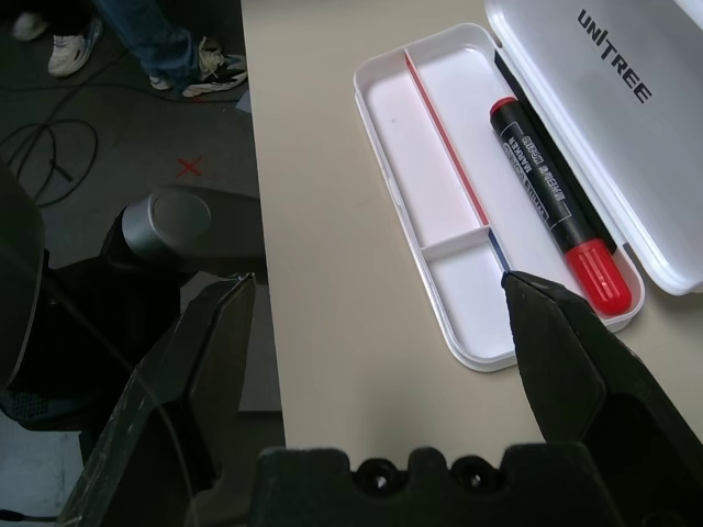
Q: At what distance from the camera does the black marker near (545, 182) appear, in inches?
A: about 8.1in
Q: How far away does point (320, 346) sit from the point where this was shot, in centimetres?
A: about 21.8cm
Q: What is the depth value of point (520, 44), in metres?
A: about 0.240m
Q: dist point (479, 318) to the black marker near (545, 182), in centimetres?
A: about 7.3cm
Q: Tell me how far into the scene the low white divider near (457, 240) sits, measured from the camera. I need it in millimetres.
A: about 211mm
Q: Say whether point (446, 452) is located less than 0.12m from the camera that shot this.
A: no
